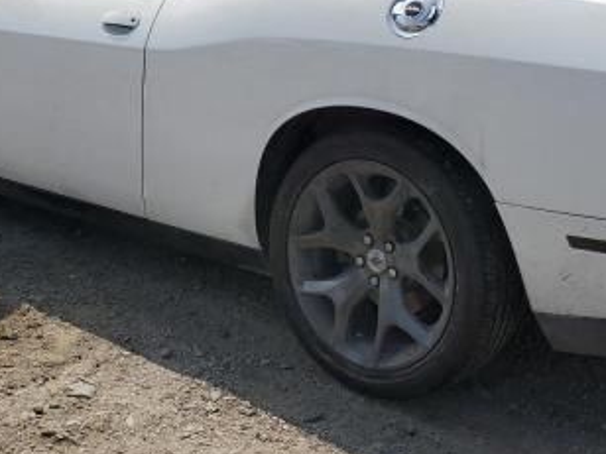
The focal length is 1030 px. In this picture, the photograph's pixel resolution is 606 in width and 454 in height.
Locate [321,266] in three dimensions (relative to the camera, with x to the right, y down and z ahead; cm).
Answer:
(6, 11, 304)

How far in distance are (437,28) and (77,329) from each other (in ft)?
5.19

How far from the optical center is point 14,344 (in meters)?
3.26

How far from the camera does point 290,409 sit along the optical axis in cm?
291

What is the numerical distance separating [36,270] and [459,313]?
1.85m

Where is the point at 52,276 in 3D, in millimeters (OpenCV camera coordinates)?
(-909, 174, 3832)

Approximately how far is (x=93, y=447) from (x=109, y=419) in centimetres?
14

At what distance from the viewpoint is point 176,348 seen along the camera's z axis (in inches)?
129

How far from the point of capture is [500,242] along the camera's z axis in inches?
103

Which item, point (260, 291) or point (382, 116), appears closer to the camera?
point (382, 116)

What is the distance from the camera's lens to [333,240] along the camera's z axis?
9.63 ft

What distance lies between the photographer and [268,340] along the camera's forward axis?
3.33 meters

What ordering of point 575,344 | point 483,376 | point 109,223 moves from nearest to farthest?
point 575,344 → point 483,376 → point 109,223

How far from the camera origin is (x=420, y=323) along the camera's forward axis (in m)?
2.83

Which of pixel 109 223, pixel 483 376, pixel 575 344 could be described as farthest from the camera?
pixel 109 223

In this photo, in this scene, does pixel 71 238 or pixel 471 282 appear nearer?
pixel 471 282

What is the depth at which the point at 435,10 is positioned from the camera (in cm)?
260

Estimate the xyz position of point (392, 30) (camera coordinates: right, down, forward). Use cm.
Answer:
(23, -52, 265)

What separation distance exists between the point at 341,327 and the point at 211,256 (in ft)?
1.85

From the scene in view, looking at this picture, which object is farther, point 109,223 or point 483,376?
point 109,223

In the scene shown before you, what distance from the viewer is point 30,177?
383 centimetres

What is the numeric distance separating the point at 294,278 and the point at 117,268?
3.61ft

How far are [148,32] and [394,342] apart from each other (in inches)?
49.3
